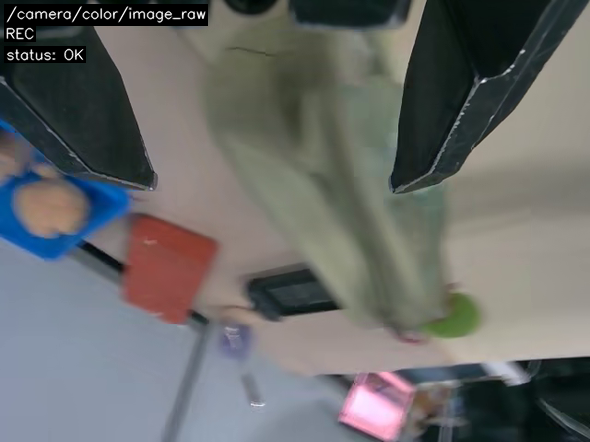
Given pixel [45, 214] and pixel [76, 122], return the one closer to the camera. Pixel [76, 122]
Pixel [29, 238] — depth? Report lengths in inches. 19.2 inches
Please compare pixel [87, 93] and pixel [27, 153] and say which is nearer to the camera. Pixel [87, 93]
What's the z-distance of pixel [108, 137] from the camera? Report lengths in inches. 3.2 inches
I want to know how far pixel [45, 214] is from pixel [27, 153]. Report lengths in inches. 2.9 inches
